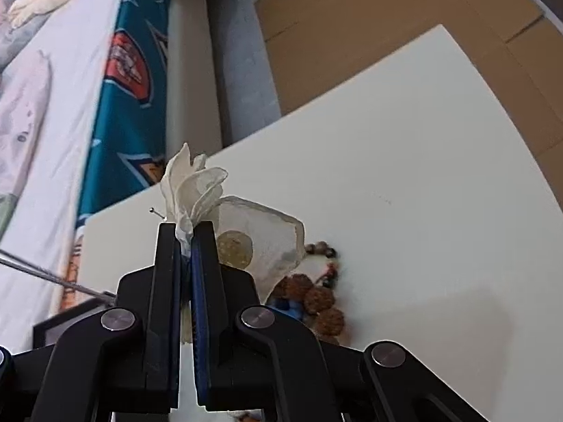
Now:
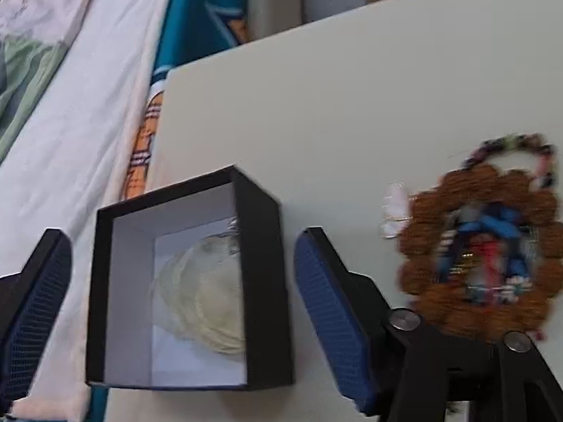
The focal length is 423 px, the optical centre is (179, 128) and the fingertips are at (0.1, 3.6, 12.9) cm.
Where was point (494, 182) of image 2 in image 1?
[283, 284]
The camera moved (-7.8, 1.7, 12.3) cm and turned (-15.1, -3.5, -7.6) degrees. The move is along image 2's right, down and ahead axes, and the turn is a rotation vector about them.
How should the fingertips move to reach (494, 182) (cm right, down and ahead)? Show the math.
In image 1: (283, 284)
Lens distortion: too large to triangulate
Depth: about 15.7 cm
Right of the camera: about 14.9 cm
Down from the camera: about 2.6 cm
From the fingertips = (right, down, depth) - fingertips = (14.9, 2.6, 15.7) - (0.1, 3.6, 12.9) = (14.8, -1.0, 2.8) cm
If I closed now, would that point be between the fingertips? no
